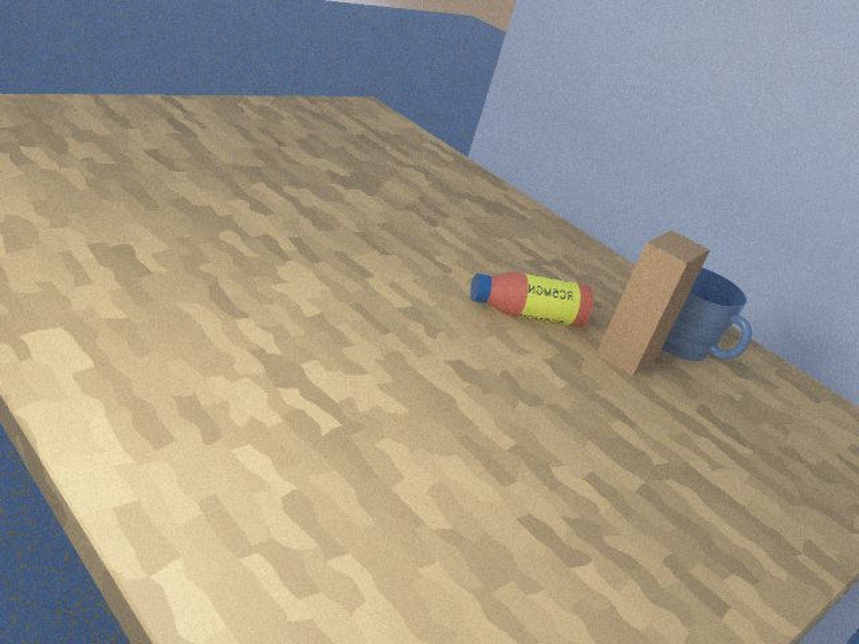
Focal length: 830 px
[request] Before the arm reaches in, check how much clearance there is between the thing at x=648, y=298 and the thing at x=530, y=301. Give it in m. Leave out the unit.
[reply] 0.03
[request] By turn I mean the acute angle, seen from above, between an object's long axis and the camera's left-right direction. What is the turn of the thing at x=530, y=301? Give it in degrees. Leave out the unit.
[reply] 7
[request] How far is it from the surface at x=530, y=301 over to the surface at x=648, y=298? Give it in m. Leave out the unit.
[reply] 0.12
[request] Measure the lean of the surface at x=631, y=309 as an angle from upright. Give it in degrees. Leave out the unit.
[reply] 0
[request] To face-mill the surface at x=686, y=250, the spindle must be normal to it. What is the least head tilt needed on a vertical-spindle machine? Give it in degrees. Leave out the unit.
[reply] 0
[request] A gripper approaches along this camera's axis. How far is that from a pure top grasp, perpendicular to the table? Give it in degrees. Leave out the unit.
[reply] 60
